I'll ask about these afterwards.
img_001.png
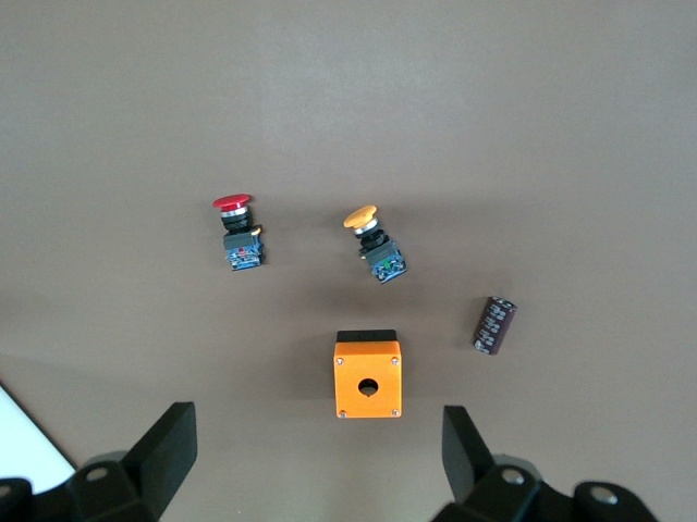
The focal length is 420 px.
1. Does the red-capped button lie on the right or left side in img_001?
left
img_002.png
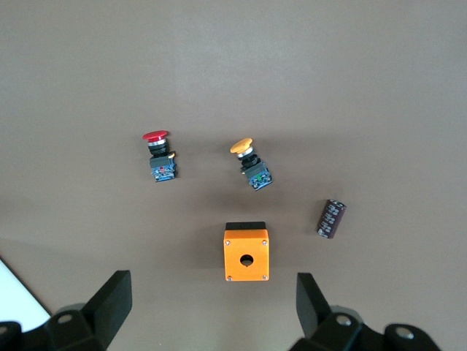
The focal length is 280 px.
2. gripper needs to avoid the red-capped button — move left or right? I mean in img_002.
right
